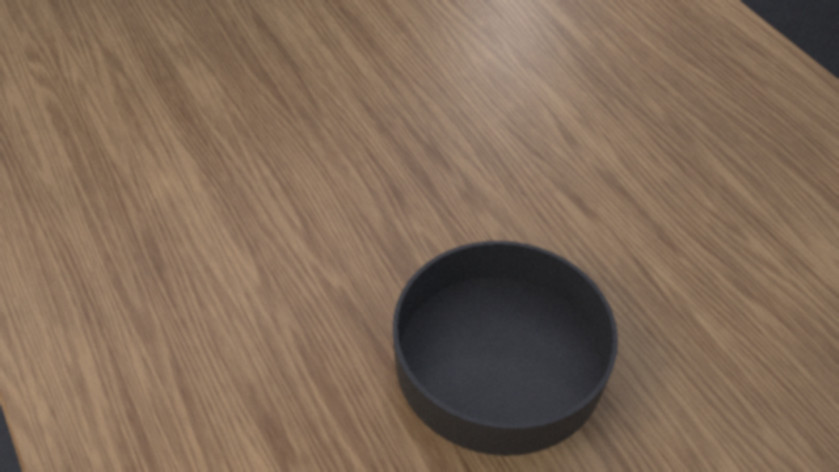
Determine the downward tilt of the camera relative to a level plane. 50°
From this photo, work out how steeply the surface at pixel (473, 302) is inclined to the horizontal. 0°
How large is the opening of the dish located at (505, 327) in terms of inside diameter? 10 centimeters
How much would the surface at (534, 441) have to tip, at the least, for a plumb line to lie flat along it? 3°
